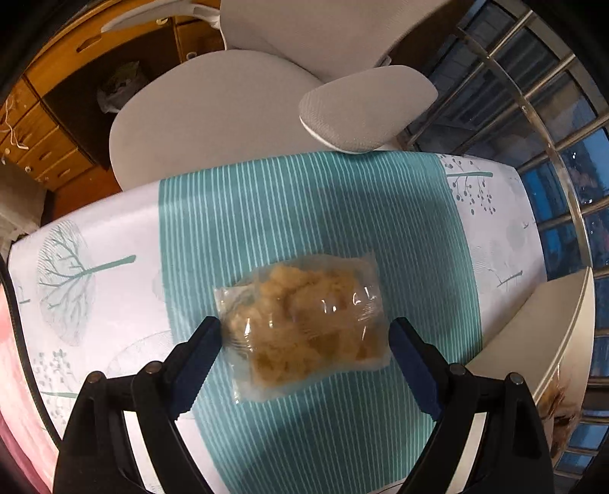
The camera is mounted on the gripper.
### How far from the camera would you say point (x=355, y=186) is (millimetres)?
138

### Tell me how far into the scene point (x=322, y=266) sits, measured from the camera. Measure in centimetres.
11.7

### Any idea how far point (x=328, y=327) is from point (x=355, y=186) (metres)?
0.086

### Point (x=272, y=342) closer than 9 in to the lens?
Yes

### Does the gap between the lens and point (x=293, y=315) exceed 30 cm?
No

